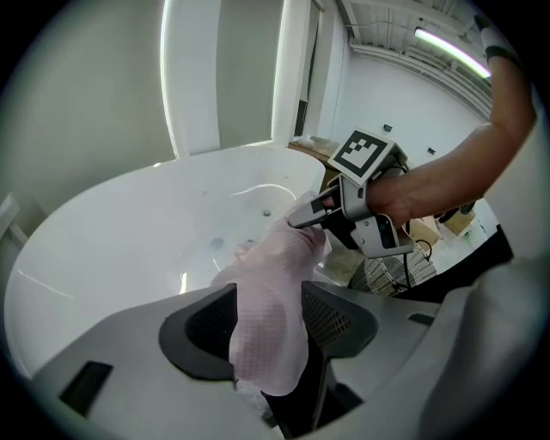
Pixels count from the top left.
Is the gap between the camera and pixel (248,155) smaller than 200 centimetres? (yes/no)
yes
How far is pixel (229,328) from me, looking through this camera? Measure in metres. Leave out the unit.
0.073
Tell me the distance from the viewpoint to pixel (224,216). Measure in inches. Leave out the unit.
30.9
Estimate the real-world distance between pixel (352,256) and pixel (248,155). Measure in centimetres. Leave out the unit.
103.4
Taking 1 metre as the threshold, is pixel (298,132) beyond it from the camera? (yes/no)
yes
